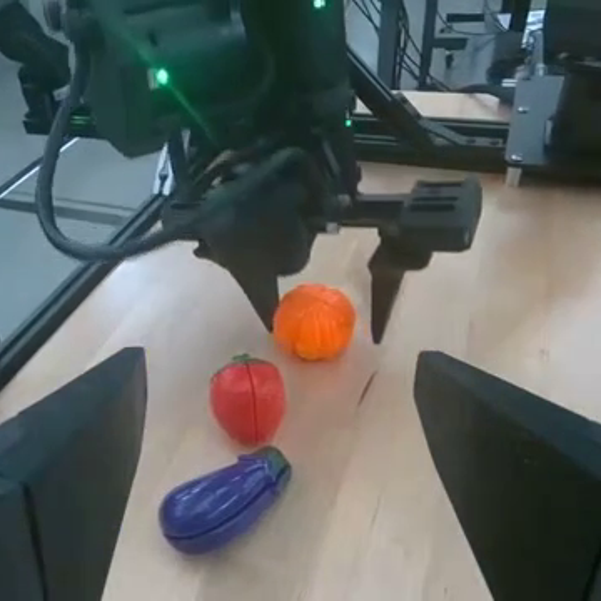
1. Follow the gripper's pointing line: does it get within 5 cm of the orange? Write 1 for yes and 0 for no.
0
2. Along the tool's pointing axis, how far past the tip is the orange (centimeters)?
roughly 21.9 cm
